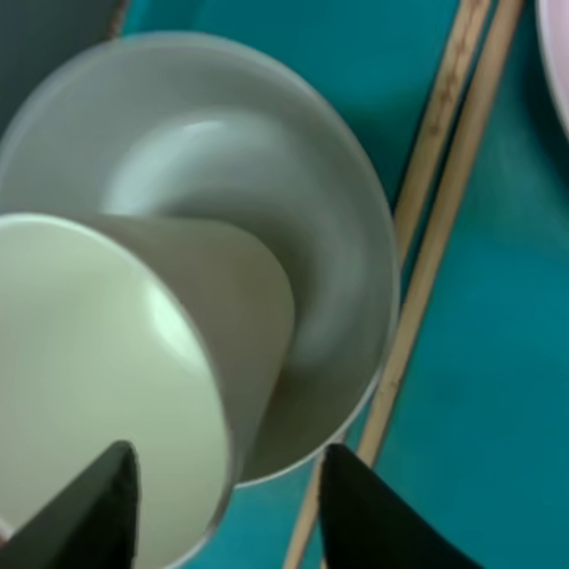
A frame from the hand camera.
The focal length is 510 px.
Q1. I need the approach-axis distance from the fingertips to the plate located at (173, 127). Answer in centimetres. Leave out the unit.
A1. 10.6

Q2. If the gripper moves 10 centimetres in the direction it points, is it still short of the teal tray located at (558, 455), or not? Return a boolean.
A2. false

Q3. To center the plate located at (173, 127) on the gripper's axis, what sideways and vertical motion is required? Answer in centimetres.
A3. left by 1.8, then up by 4.7

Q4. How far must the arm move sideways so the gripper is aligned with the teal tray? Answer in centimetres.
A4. right by 10.0

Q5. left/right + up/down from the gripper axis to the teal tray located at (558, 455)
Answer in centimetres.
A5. right by 10.0, then down by 4.1

